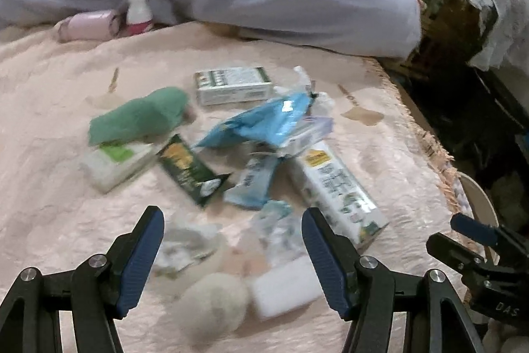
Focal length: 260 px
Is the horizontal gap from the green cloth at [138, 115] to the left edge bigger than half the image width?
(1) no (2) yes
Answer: 1
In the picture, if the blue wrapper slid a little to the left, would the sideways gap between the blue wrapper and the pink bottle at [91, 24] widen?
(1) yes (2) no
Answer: 2
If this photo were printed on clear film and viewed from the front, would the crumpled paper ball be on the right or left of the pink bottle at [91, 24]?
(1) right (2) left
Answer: 1
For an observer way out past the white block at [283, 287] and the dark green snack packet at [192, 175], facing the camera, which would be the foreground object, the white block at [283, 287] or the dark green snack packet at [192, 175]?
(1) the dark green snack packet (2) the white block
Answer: 1
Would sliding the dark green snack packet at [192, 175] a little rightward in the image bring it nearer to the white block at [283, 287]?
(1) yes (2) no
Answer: 1
